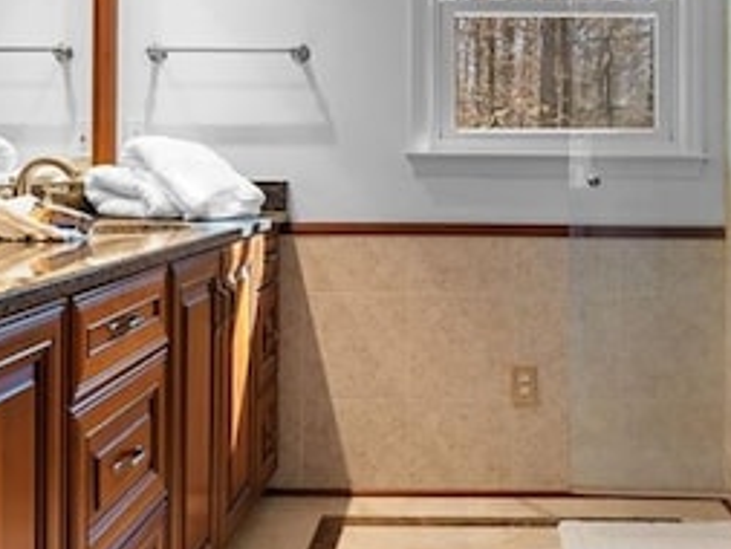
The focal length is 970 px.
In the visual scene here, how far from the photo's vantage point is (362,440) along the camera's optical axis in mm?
3082

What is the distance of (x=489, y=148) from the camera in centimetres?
295

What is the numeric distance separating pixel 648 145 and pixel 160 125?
1494mm

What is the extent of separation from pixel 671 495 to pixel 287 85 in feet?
5.37

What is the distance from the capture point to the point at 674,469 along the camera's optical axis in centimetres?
263

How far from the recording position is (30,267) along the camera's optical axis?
1.60 meters

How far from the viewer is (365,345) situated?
305cm

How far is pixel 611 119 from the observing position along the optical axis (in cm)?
271

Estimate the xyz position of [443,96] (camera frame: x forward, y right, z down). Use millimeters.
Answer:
(2981, 245, -556)

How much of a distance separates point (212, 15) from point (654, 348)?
166cm

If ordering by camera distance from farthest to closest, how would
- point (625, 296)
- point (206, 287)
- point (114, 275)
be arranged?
point (625, 296)
point (206, 287)
point (114, 275)

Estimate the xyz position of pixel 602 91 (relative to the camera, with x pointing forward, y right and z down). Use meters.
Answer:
(2.73, 0.69, -0.53)

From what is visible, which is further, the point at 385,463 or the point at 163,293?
the point at 385,463

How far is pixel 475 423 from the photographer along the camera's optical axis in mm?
3035

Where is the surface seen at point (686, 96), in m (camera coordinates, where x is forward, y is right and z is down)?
(2.72, 0.94, -0.52)

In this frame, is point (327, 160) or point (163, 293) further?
point (327, 160)

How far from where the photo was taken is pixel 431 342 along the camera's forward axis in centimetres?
303

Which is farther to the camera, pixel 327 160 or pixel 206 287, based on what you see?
pixel 327 160

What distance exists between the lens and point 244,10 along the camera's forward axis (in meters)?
3.00

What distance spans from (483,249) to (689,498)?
3.00 ft

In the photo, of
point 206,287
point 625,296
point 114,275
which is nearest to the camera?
point 114,275

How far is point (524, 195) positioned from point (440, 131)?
33 centimetres

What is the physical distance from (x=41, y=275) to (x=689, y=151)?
189 cm
